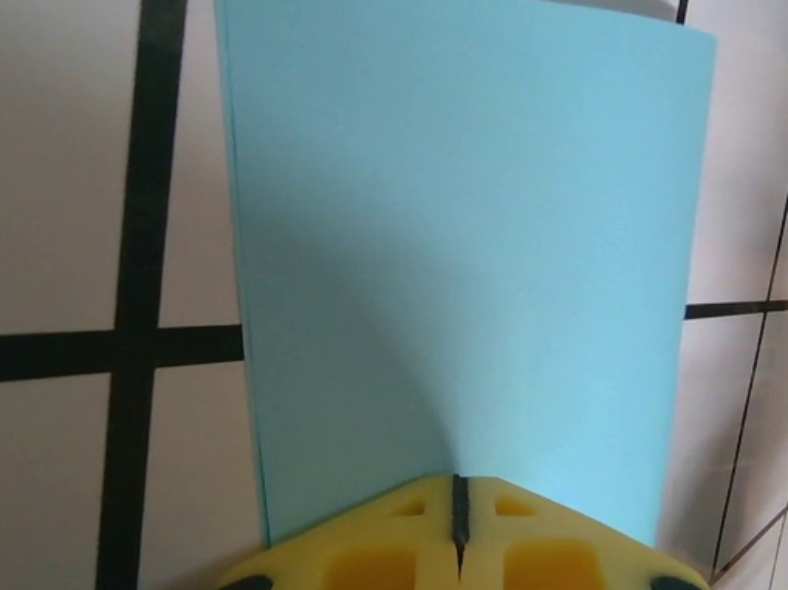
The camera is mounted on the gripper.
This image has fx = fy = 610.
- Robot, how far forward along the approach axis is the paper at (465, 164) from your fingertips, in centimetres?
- 0.9 cm
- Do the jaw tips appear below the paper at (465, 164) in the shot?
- yes
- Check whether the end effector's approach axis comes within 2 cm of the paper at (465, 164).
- no
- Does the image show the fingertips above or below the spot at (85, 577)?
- above
